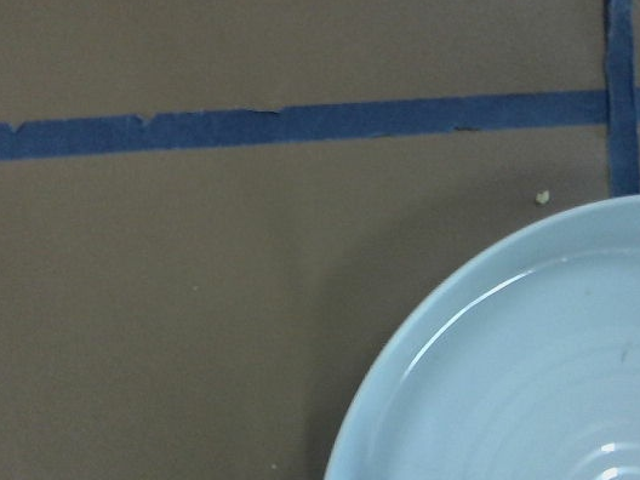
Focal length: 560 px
> Depth reading at point (217, 131) in cm?
Approx. 15.4 cm.
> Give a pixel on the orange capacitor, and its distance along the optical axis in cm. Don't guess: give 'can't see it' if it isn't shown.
can't see it
> At what distance from the camera does point (476, 27) appear in cm?
Approx. 16.2 cm.
> Give a pixel on a plate, and its distance along the optical axis in cm. Don't guess: give 'can't see it' if it isn't shown.
(541, 390), 15.3 cm
